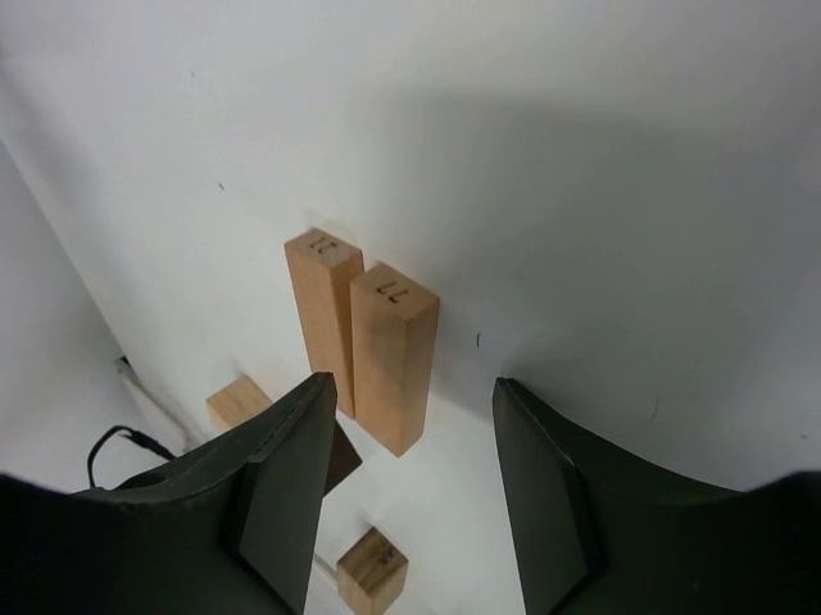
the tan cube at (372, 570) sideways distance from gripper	Left 2.4 cm.
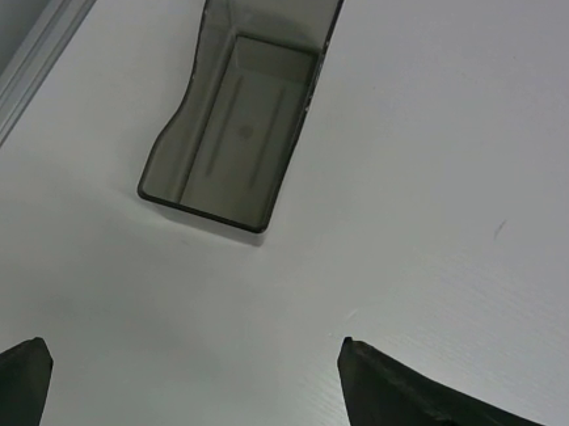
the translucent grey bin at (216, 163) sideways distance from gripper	Right 1.0 cm.
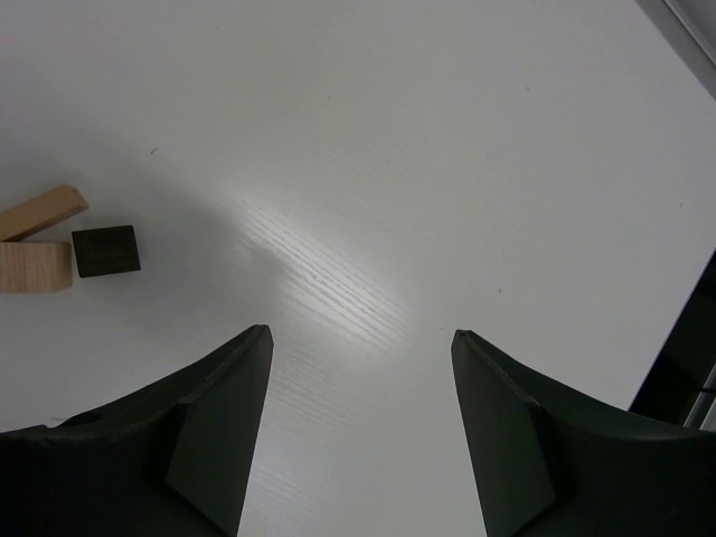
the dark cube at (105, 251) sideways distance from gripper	Left 16.0 cm.
